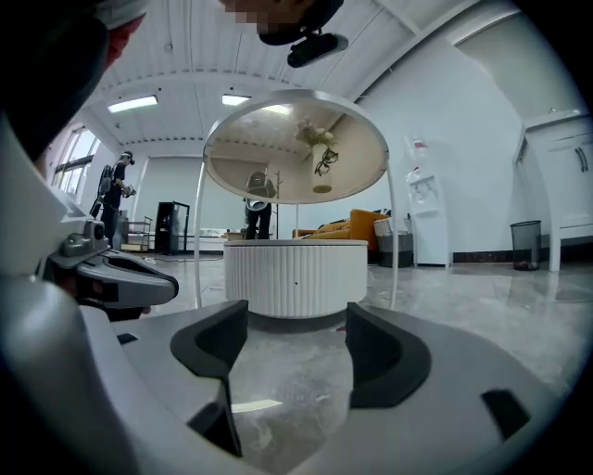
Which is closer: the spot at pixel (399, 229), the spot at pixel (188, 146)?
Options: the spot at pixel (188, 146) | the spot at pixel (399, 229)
the spot at pixel (399, 229)
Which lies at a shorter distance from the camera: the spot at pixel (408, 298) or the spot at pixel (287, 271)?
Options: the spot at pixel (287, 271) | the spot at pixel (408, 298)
the spot at pixel (287, 271)
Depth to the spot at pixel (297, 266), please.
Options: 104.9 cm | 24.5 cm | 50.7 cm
24.5 cm
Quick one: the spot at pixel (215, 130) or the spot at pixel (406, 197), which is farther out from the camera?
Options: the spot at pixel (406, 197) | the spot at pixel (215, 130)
the spot at pixel (406, 197)
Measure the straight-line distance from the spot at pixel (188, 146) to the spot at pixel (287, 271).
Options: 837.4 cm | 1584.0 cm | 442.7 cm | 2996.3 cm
442.7 cm
